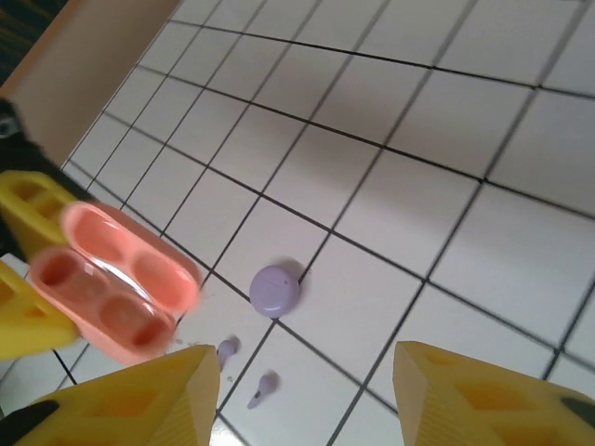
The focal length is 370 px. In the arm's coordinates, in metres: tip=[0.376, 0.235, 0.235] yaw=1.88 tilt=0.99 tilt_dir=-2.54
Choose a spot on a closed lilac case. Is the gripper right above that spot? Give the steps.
Closed lilac case: pixel (275, 289)
Where the gripper would land: (421, 391)
Offset right in the image ≈ -0.113 m
Offset up in the image ≈ 0.089 m
Image right, in the arm's axes = (cos(yaw), sin(yaw)) = (cos(1.88), sin(1.88)) = (-0.304, 0.953)
Image up, in the arm's axes = (-sin(yaw), cos(yaw)) = (-0.953, -0.304)
Move = offset right × image right + offset up × image up = -0.113 × (-0.304, 0.953) + 0.089 × (-0.953, -0.304) = (-0.050, -0.135) m
New position = tip + move = (0.376, 0.235) + (-0.050, -0.135) = (0.326, 0.100) m
Distance to move = √((-0.050)² + (-0.135)²) = 0.144 m
Lined up (within 0.02 m)? 0.144 ≥ 0.02, so no
